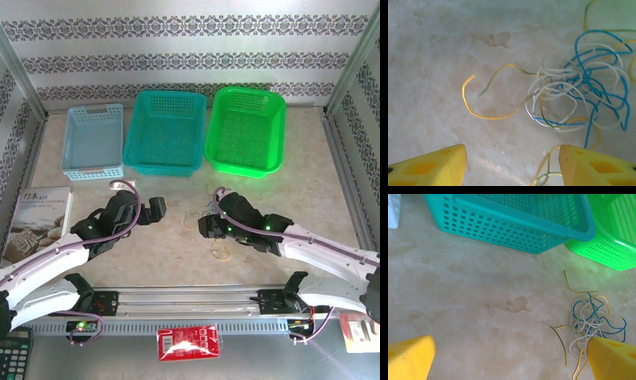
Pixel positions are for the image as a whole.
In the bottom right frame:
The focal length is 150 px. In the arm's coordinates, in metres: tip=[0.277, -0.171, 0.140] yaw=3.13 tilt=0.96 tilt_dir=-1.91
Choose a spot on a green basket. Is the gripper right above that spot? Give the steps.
Green basket: pixel (612, 245)
Where the gripper would land: (470, 351)
Offset right in the image ~ 0.234 m
Offset up in the image ~ 0.193 m
Image right, in the arm's axes = (cos(yaw), sin(yaw)) = (cos(3.13), sin(3.13)) = (-1.000, 0.012)
Image up, in the arm's axes = (-sin(yaw), cos(yaw)) = (-0.012, -1.000)
Move = offset right * image right + offset up * image up = 0.234 * (-1.000, 0.012) + 0.193 * (-0.012, -1.000) = (-0.236, -0.190) m
New position = tip + move = (0.277, -0.171) + (-0.236, -0.190) = (0.041, -0.361) m
Distance to move = sqrt((-0.236)**2 + (-0.190)**2) = 0.303 m
Lined up (within 0.02 m)? 0.303 >= 0.02, so no
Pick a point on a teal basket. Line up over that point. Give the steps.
Teal basket: pixel (504, 225)
Where the gripper would land: (470, 351)
Offset right in the image ~ 0.013 m
Offset up in the image ~ 0.156 m
Image right, in the arm's axes = (cos(yaw), sin(yaw)) = (cos(3.13), sin(3.13)) = (-1.000, 0.012)
Image up, in the arm's axes = (-sin(yaw), cos(yaw)) = (-0.012, -1.000)
Move = offset right * image right + offset up * image up = 0.013 * (-1.000, 0.012) + 0.156 * (-0.012, -1.000) = (-0.015, -0.156) m
New position = tip + move = (0.277, -0.171) + (-0.015, -0.156) = (0.262, -0.327) m
Distance to move = sqrt((-0.015)**2 + (-0.156)**2) = 0.157 m
Lined up already (within 0.02 m)? 0.157 >= 0.02, so no
